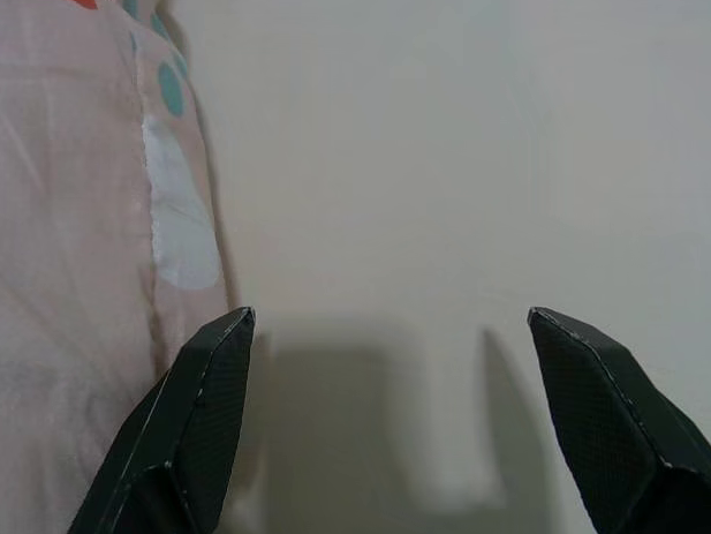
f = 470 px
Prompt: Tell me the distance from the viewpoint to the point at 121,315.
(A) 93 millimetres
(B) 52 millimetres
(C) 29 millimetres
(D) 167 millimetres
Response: A

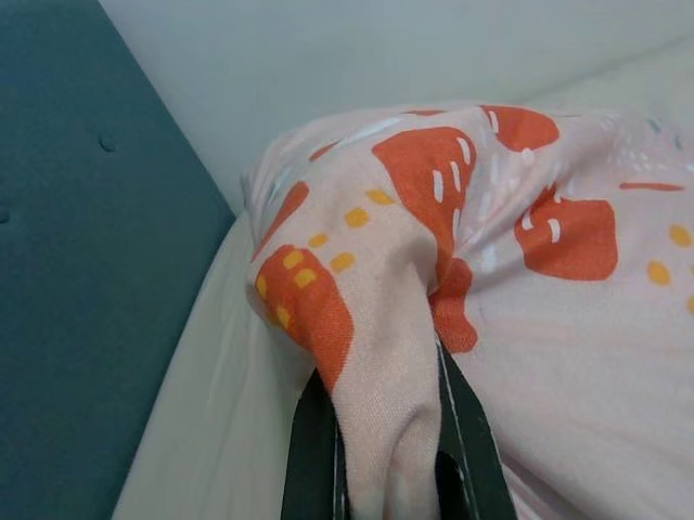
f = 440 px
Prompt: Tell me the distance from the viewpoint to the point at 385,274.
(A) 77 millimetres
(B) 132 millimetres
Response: A

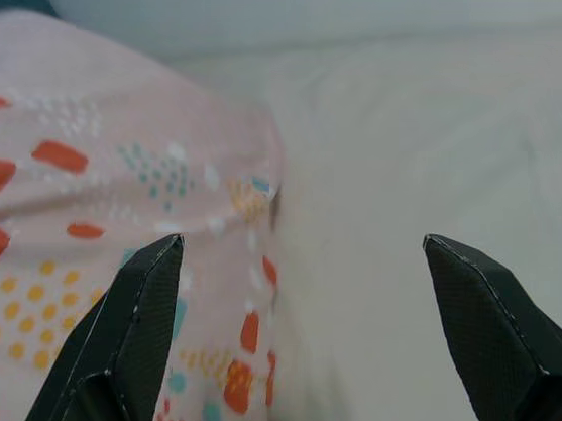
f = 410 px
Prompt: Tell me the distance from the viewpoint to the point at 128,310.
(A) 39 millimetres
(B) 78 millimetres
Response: B

